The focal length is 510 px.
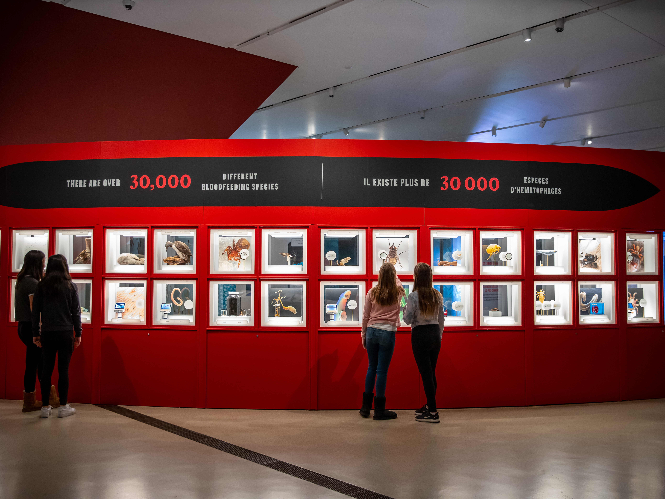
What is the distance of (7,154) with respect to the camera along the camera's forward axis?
19.0ft

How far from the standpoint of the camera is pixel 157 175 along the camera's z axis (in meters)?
5.58

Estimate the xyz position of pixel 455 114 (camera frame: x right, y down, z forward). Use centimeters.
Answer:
(254, -279, 1069)

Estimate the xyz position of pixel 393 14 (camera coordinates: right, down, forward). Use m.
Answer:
(0.79, -3.02, 6.64)

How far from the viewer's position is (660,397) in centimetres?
602

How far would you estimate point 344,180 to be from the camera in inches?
217

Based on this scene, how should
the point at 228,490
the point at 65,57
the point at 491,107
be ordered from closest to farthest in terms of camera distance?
the point at 228,490, the point at 65,57, the point at 491,107

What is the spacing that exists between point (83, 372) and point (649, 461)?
5.32 meters

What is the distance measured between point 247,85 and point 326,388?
4.97 metres

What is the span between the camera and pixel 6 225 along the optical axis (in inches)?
228

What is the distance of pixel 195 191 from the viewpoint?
5.53 metres

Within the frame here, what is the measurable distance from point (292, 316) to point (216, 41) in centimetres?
445

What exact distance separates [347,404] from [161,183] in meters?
3.10

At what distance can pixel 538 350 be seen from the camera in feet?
18.6

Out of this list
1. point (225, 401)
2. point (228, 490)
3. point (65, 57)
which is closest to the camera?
point (228, 490)

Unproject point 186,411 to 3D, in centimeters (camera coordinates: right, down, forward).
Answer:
(-150, 167, 526)

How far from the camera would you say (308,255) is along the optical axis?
547cm

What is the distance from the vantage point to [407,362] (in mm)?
5448

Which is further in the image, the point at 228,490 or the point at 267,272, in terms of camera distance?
the point at 267,272

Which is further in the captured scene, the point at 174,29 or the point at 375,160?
the point at 174,29

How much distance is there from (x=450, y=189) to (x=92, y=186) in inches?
155

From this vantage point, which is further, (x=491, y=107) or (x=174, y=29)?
(x=491, y=107)

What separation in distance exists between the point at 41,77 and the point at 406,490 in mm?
6710
